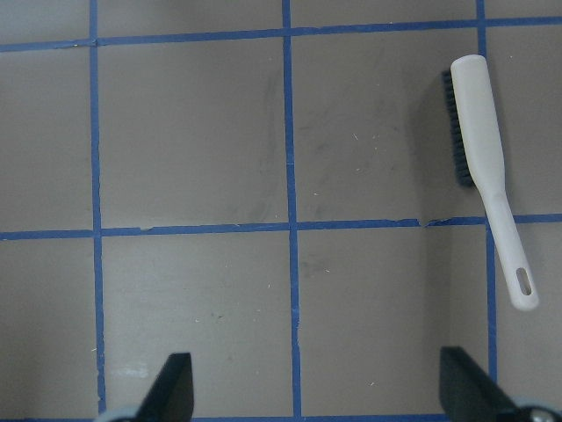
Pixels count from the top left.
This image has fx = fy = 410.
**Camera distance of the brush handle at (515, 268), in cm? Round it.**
Roughly 41 cm.

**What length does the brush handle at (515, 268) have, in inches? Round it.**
Roughly 5 in.

